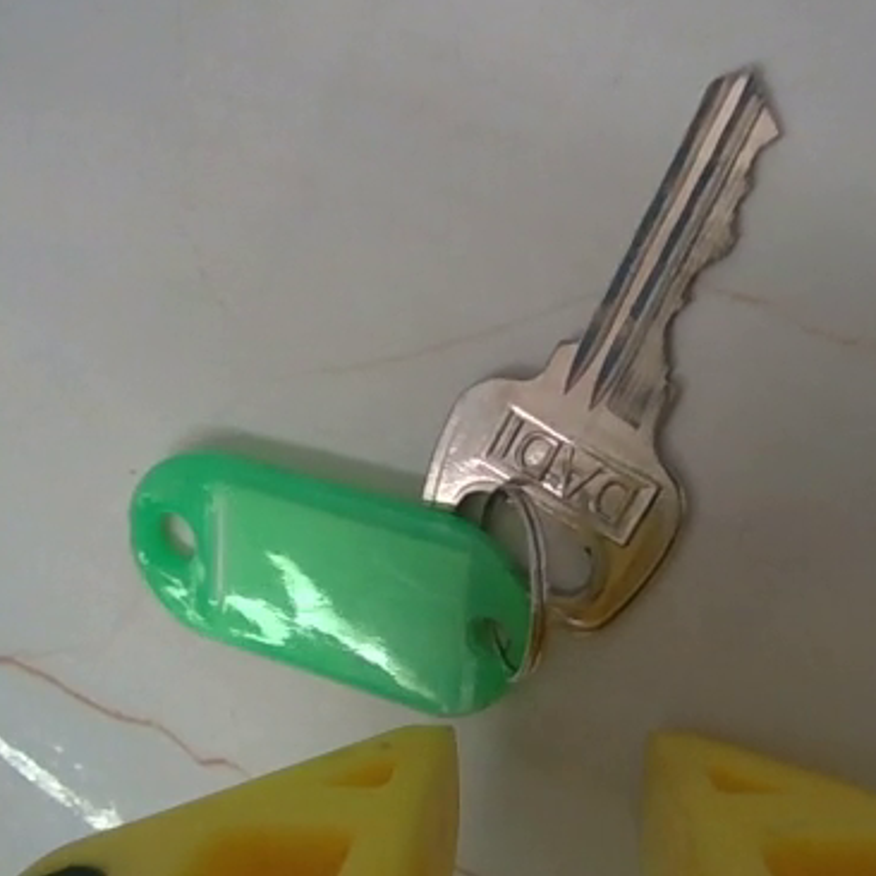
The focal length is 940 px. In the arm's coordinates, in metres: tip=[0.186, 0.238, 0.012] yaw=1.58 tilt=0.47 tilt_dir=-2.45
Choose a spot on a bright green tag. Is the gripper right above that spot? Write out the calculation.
Bright green tag: pixel (376, 592)
Where the gripper would land: (552, 771)
Offset right in the picture ≈ -0.017 m
Offset up in the picture ≈ 0.018 m
Picture right, in the arm's axes = (cos(yaw), sin(yaw)) = (cos(1.58), sin(1.58)) = (-0.009, 1.000)
Picture up, in the arm's axes = (-sin(yaw), cos(yaw)) = (-1.000, -0.009)
Move = offset right × picture right + offset up × picture up = -0.017 × (-0.009, 1.000) + 0.018 × (-1.000, -0.009) = (-0.018, -0.017) m
New position = tip + move = (0.186, 0.238) + (-0.018, -0.017) = (0.168, 0.221) m
Length of the move = √((-0.018)² + (-0.017)²) = 0.025 m
Lined up (within 0.02 m)? 0.025 ≥ 0.02, so no
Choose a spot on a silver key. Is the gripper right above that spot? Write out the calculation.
Silver key: pixel (568, 434)
Where the gripper would land: (552, 771)
Offset right in the picture ≈ 0.002 m
Offset up in the picture ≈ 0.034 m
Picture right, in the arm's axes = (cos(yaw), sin(yaw)) = (cos(1.58), sin(1.58)) = (-0.009, 1.000)
Picture up, in the arm's axes = (-sin(yaw), cos(yaw)) = (-1.000, -0.009)
Move = offset right × picture right + offset up × picture up = 0.002 × (-0.009, 1.000) + 0.034 × (-1.000, -0.009) = (-0.034, 0.002) m
New position = tip + move = (0.186, 0.238) + (-0.034, 0.002) = (0.152, 0.240) m
Length of the move = √((-0.034)² + 0.002²) = 0.034 m
Lined up (within 0.02 m)? 0.034 ≥ 0.02, so no
